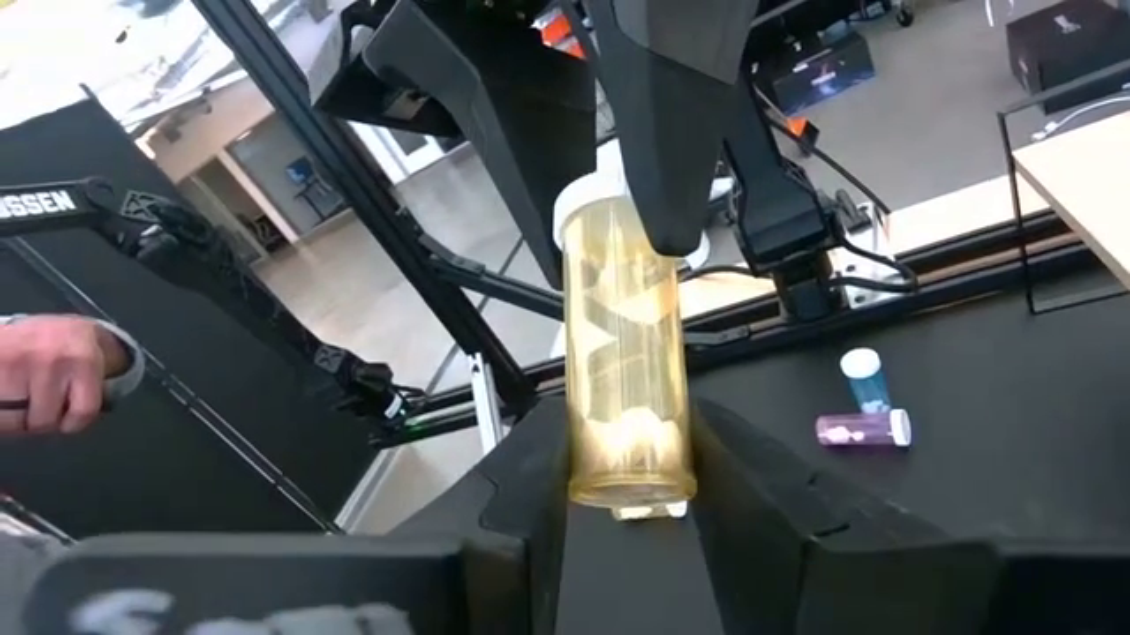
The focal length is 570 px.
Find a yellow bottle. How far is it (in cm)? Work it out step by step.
Position in the image: (625, 369)
Edge pixels: (568, 342), (681, 336)
Span in the image = √((681 - 568)² + (342 - 336)²) = 113 px
True span ≈ 2.1 cm
Distance from the camera = focal length × true span / span in the image = 570 × 2.1 / 113 = 10.6 cm
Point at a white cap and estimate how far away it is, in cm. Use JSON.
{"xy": [860, 364], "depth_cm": 42.8}
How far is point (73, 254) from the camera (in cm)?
175.0
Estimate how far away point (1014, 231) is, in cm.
50.4
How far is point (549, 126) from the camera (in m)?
0.147
